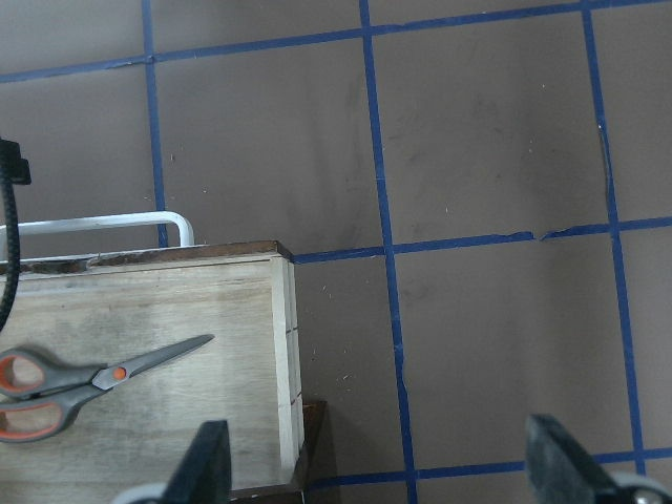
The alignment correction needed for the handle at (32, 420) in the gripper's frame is 272 millimetres to the left and 108 millimetres down.
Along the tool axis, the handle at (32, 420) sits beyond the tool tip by 235 millimetres.
